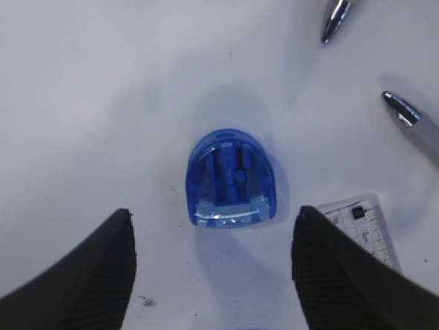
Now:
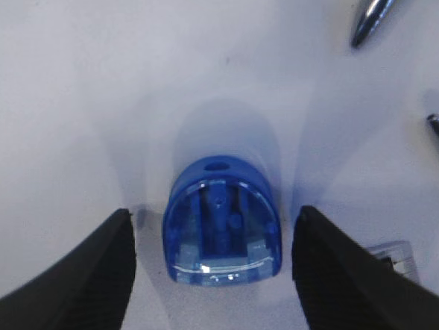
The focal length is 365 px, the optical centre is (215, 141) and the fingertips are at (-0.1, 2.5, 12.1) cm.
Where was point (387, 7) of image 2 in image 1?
[345, 12]
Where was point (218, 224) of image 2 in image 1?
[227, 178]
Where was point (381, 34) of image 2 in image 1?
[343, 33]
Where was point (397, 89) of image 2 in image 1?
[358, 73]
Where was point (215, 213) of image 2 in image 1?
[224, 169]
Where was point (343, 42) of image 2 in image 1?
[315, 39]
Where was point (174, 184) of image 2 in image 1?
[192, 151]
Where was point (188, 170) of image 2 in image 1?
[203, 140]
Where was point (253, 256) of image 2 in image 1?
[254, 205]
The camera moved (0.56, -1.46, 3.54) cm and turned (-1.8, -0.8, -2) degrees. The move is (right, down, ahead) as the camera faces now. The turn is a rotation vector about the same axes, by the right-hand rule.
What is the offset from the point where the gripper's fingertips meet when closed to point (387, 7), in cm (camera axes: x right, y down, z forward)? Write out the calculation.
In image 1: (345, 12)
Lens distortion: small
With the camera's turn undone = (345, 12) rotated by (1.8, 0.8, 2) degrees = (357, 3)
Disparity in x = 357 - 387 = -30 px
Pixels from centre = 357 - 215 = 142 px
Depth = (focal length * move right - pixels from centre * move ahead) / disparity = (365 * 0.56 - 142 * 3.54) / (-30) = (204.4 - 502.68) / (-30) = -298.28 / (-30) = 9.9 cm
Right of the camera = (x - centre x) * depth / focal length = (387 - 215) * 9.9 / 365 = 4.7 cm
Down from the camera = (y - centre y) * depth / focal length = (7 - 141) * 9.9 / 365 = -3.6 cm
Offset = (right, down, depth) - fingertips = (4.7, -3.6, 9.9) - (-0.1, 2.5, 12.1) = (4.8, -6.1, -2.2) cm
Would the fingertips close on that exact spot? no
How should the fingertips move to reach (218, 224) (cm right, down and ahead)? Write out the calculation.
In image 1: (227, 178)
Lens distortion: small
With the camera's turn undone = (227, 178) rotated by (1.8, 0.8, 2) degrees = (231, 167)
Disparity in y = 167 - 224 = -57 px
Pixels from centre = 167 - 141 = 26 px
Depth = (focal length * move down - pixels from centre * move ahead) / disparity = (365 * (-1.46) - 26 * 3.54) / (-57) = (-532.9 - 92.04) / (-57) = -624.94 / (-57) = 11.0 cm
Right of the camera = (x - centre x) * depth / focal length = (218 - 215) * 11.0 / 365 = 0.1 cm
Down from the camera = (y - centre y) * depth / focal length = (224 - 141) * 11.0 / 365 = 2.5 cm
Offset = (right, down, depth) - fingertips = (0.1, 2.5, 11.0) - (-0.1, 2.5, 12.1) = (0.2, 0.0, -1.1) cm
Would the fingertips close on that exact spot? yes
